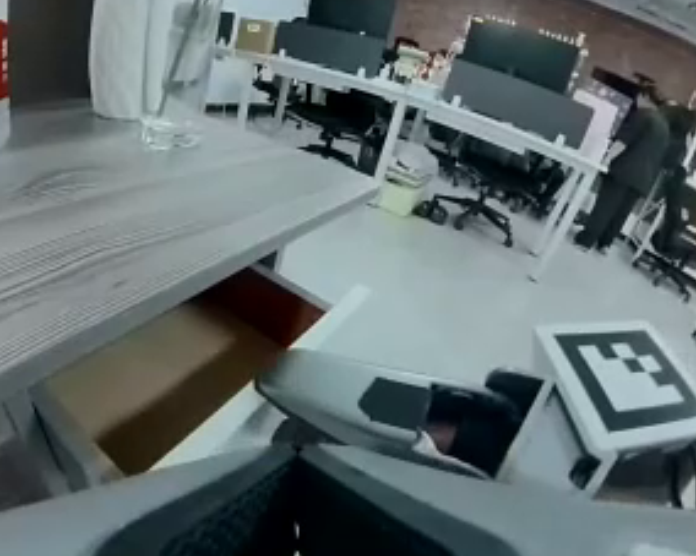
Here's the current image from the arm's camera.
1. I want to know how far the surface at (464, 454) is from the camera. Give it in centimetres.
13.5 centimetres
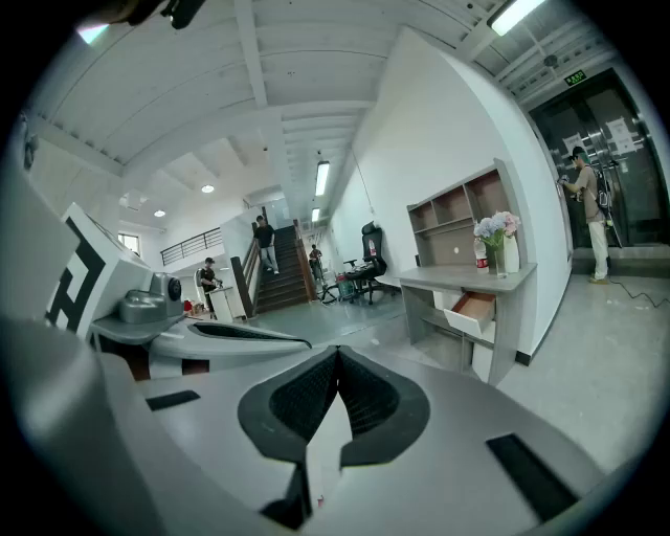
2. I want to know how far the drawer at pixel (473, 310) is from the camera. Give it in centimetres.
63.2 centimetres
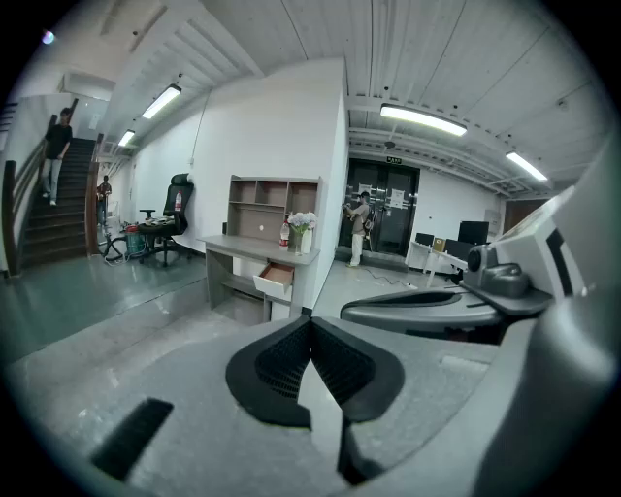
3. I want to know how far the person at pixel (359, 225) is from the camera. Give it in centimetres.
315.5 centimetres
